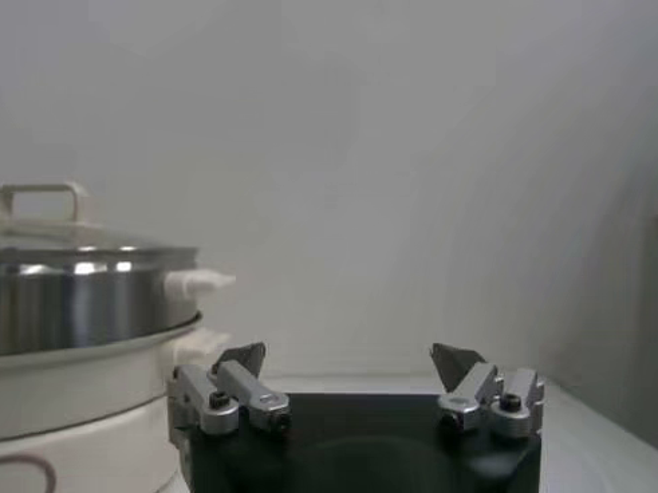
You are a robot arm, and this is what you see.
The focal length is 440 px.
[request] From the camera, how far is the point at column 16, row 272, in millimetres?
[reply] 293
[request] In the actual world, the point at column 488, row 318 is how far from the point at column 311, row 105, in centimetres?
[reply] 48.4
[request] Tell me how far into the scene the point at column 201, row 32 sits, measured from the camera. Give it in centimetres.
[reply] 71.2
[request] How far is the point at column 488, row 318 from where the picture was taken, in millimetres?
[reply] 784
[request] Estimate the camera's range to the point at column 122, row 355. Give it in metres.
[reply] 0.343
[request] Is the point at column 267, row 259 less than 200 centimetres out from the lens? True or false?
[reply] true
